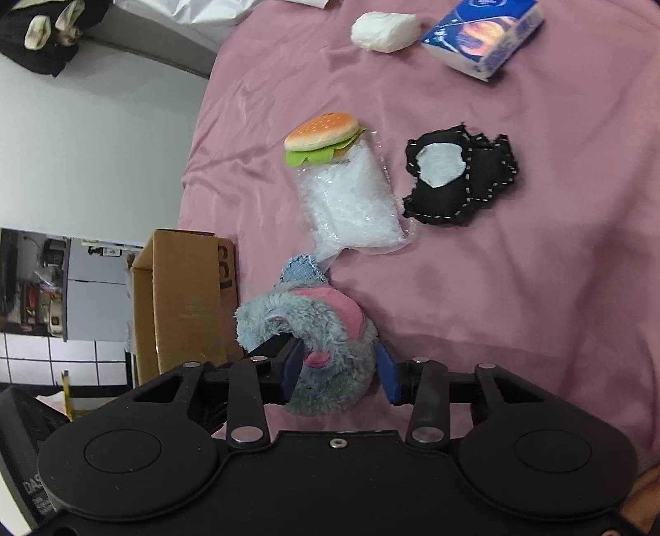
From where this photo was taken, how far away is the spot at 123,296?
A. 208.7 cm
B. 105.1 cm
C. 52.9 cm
A.
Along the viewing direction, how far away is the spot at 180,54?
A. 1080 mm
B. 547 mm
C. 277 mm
A.
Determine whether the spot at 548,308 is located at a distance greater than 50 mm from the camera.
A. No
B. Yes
B.
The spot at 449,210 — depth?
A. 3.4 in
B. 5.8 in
B.
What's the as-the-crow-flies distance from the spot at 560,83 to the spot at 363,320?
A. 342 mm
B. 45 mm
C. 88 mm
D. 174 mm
D.
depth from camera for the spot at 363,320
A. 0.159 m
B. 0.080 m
A.
